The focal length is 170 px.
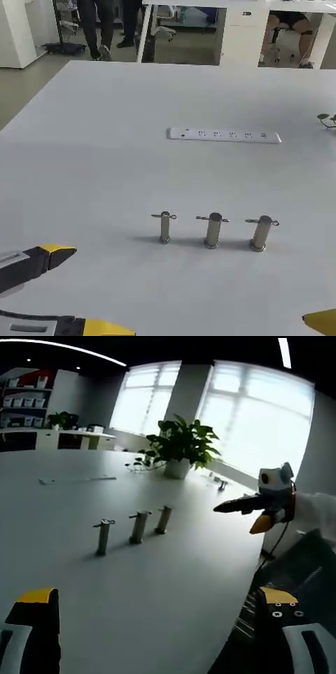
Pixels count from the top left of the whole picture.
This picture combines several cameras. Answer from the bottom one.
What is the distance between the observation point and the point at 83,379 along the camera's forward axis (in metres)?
3.93

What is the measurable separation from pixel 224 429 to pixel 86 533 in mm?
2702

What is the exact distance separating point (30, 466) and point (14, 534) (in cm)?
46.1

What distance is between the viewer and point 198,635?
0.18 meters

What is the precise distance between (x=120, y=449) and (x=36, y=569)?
3.97 m

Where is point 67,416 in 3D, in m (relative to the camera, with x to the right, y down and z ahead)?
(-2.090, -1.976, 2.921)

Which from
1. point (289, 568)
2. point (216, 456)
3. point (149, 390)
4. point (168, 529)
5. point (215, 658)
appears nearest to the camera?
point (215, 658)

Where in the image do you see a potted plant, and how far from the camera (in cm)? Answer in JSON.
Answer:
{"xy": [182, 447], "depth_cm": 88.5}

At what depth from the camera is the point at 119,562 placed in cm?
26.1

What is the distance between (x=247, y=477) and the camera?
2317mm

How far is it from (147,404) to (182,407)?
103.5 centimetres

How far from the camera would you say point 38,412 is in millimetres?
3284

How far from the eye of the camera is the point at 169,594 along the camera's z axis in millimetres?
232

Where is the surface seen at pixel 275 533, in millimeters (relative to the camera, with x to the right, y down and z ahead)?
(1549, 364, 2128)

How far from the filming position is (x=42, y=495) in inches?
14.20

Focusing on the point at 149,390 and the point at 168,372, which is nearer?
the point at 168,372

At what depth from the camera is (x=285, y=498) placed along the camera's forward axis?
1.028ft

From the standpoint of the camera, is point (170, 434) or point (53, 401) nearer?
point (170, 434)
